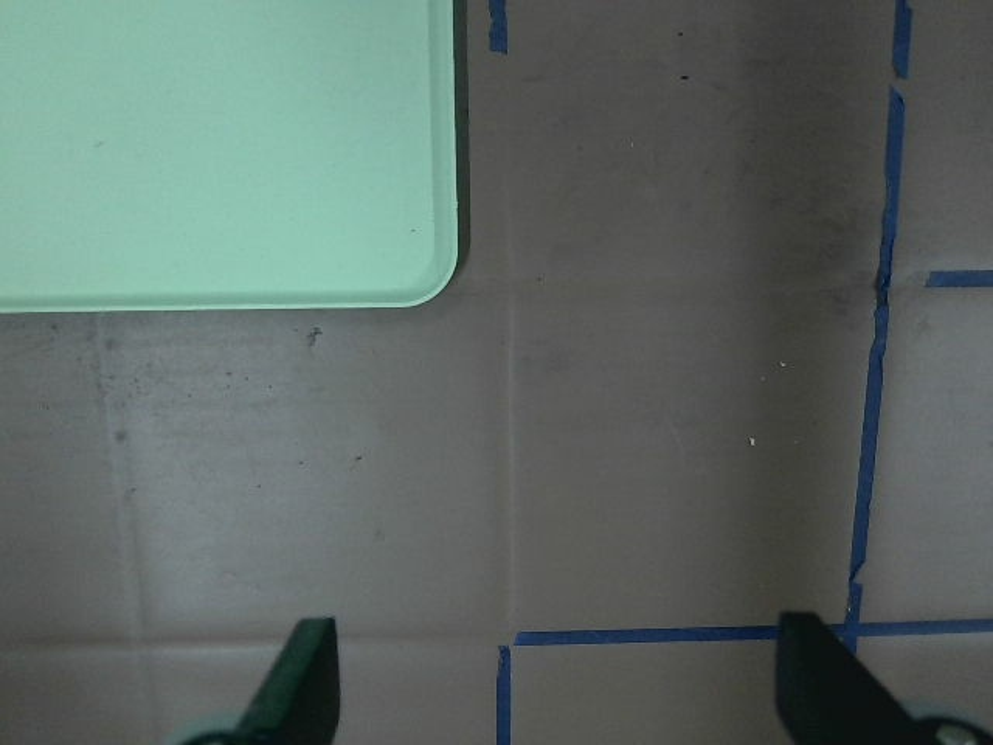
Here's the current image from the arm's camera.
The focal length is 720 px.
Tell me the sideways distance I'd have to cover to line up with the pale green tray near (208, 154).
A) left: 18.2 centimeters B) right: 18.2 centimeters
A

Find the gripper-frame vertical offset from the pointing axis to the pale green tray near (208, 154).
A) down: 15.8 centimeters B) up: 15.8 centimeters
B

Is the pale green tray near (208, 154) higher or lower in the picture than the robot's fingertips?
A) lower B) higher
B

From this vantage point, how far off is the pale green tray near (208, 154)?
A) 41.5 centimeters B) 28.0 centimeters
A

